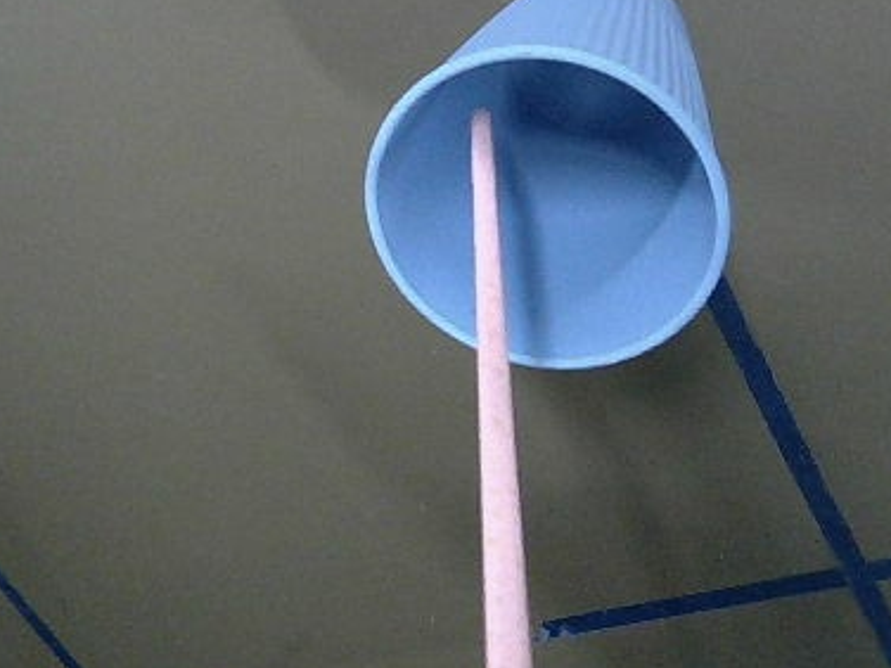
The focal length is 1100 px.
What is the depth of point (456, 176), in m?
0.290
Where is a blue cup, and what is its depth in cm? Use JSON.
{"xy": [610, 133], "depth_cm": 33.3}
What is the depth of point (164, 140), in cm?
39.5
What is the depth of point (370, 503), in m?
0.456
